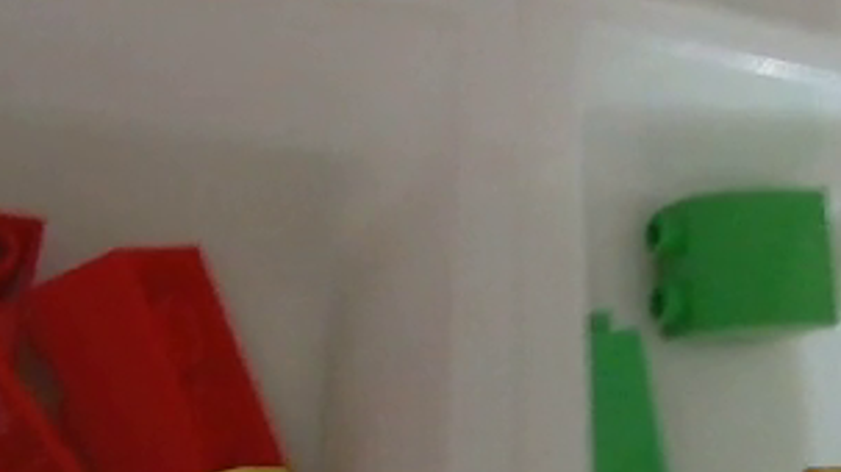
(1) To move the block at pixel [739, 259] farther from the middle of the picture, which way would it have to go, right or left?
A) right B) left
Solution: A
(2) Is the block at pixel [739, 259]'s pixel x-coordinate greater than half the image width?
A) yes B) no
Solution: A
